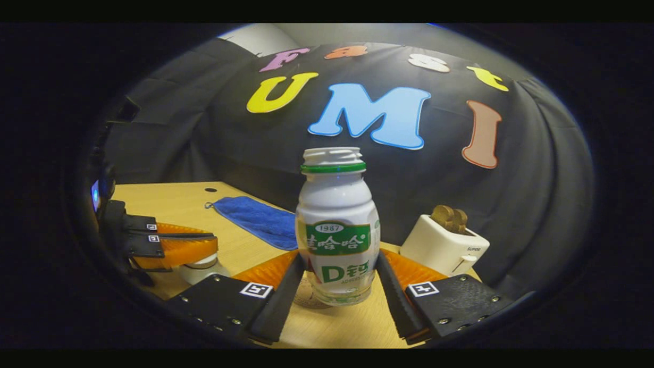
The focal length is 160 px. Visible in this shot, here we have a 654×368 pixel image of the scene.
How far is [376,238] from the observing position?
0.353 ft

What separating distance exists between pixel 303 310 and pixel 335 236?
18.9 centimetres

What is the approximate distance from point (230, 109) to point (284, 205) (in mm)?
627

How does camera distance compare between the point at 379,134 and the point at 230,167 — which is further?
the point at 230,167

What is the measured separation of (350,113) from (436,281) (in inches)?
20.84

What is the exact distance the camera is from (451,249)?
0.206 m

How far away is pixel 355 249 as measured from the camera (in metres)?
0.097

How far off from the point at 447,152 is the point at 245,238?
0.619 meters

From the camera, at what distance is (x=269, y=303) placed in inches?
2.13

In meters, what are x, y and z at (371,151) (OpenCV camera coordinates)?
(0.131, -0.112, 0.459)

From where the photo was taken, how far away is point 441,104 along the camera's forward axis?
362 mm

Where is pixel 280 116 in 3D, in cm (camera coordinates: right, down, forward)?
(-18.5, -31.0, 57.0)

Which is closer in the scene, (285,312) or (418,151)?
(285,312)

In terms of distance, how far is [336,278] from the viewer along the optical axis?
0.103 metres

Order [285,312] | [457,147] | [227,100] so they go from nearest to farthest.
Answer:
[285,312], [457,147], [227,100]

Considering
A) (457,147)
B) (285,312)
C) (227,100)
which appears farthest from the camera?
(227,100)

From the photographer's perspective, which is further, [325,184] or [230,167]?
[230,167]

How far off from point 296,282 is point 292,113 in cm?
60.8

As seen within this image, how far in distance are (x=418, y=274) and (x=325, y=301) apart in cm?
9.4

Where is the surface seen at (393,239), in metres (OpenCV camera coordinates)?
(0.213, 0.194, 0.451)

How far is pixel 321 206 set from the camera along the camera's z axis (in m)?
0.097

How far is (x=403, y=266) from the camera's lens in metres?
0.094

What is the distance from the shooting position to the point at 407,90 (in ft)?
1.280
